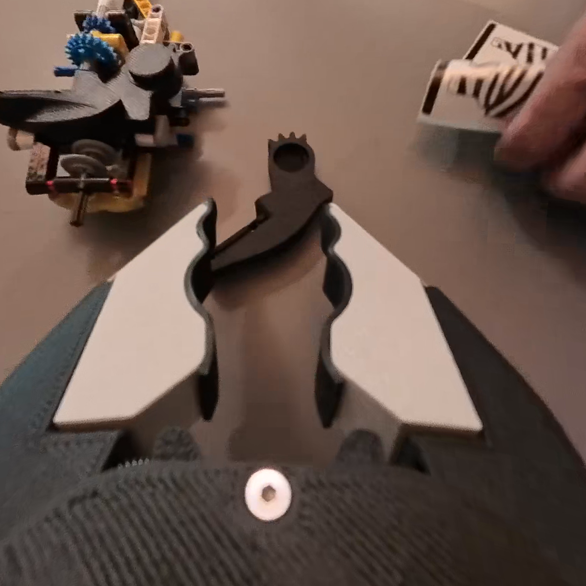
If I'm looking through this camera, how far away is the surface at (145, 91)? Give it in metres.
0.146 metres
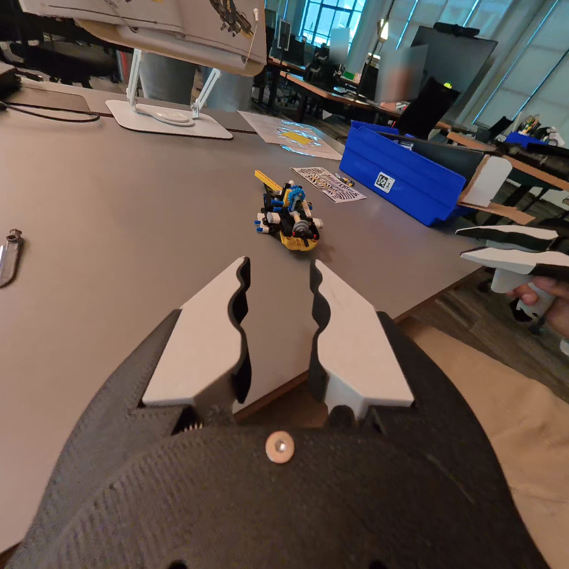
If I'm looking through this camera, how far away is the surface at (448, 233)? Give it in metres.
0.497 metres
